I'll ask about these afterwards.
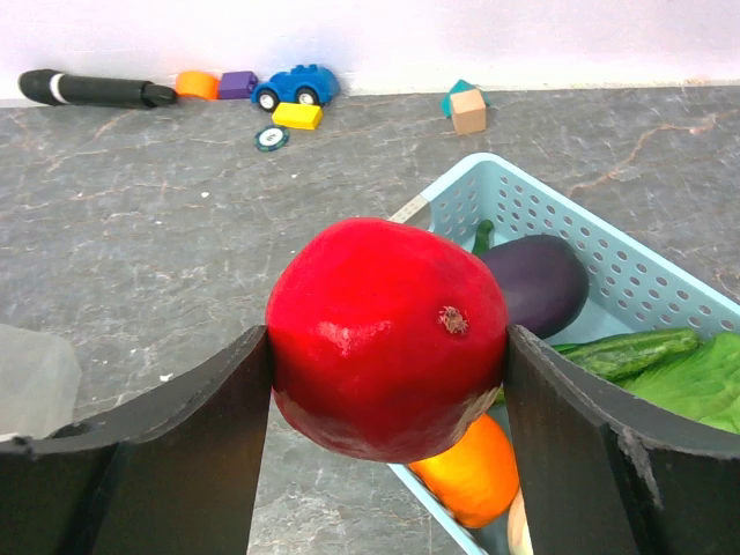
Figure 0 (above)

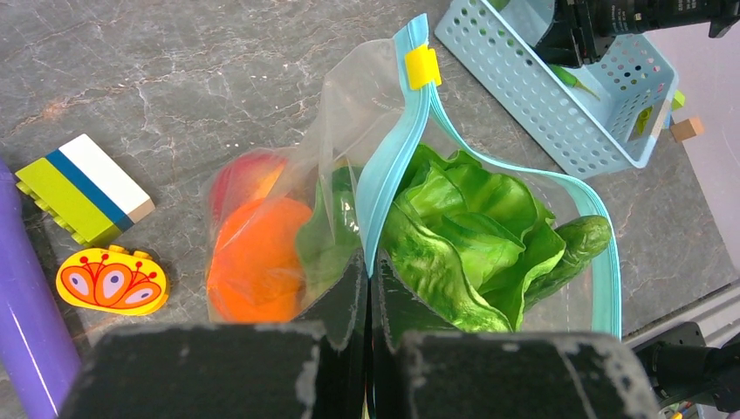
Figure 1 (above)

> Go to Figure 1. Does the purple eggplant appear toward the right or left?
Left
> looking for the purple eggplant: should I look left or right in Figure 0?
Right
